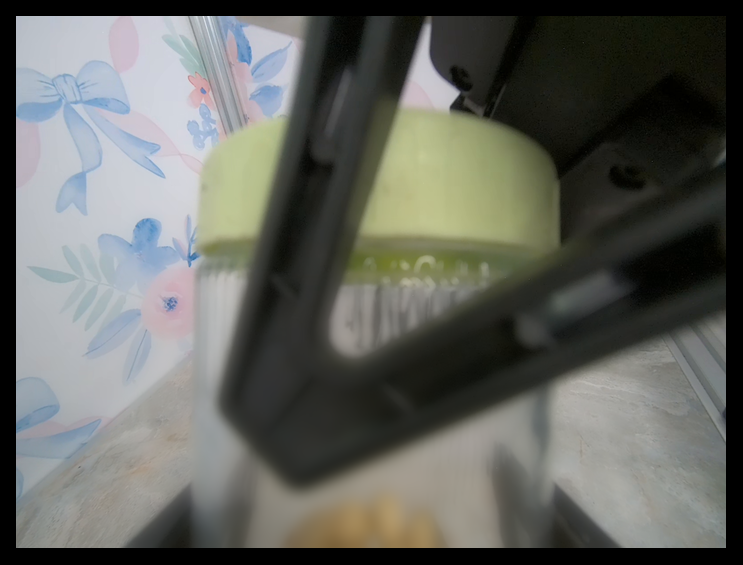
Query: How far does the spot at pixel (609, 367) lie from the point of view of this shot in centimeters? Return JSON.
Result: {"result_cm": 38.2}
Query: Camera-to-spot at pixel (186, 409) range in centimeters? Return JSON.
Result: {"result_cm": 41.7}
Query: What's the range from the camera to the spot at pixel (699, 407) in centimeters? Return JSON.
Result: {"result_cm": 32.2}
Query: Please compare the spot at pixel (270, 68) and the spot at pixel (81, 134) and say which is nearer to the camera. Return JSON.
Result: {"result": "spot at pixel (81, 134)"}
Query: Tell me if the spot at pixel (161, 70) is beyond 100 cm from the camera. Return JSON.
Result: {"result": false}
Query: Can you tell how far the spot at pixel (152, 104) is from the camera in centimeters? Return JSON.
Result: {"result_cm": 48.4}
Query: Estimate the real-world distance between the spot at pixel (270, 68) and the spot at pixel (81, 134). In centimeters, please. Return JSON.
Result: {"result_cm": 30.6}
